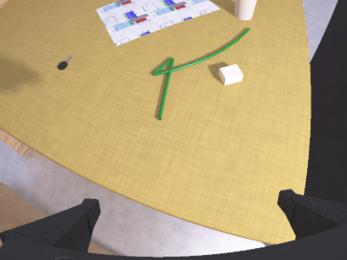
Question: distance from camera to the surface at <105, 65>? I need it in centimetres. No need to be exact.
Answer: 46cm

Question: distance from camera to the block near <230, 74>? I need it in centimetres. No need to be exact.
Answer: 41cm

Question: distance from camera to the key near <63, 64>? I need it in centimetres. No need to be exact.
Answer: 47cm

Question: distance from camera to the surface at <323, 52>? I need it in centimetres. No need to be exact.
Answer: 104cm

Question: distance from camera to the surface at <243, 229>? I need it in centimetres. No need to be exact.
Answer: 30cm

Question: distance from camera to the surface at <109, 233>? I need it in centimetres. No need to be exact.
Answer: 98cm

Question: Now determine: the surface at <172, 155> or the surface at <61, 43>, which is farther from the camera?
Answer: The surface at <61, 43>

Question: How far do you reckon the surface at <109, 233> is from the key near <63, 64>? I need it in centimetres. No need to be exact.
Answer: 81cm

